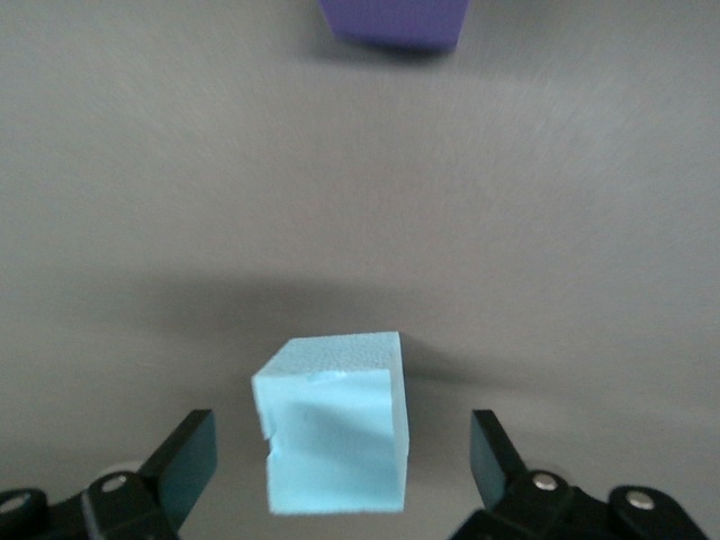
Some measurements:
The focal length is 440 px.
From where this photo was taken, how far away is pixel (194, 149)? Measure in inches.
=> The camera is 8.8 inches from pixel (194, 149).
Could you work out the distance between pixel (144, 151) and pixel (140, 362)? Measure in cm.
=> 11.6 centimetres or so.
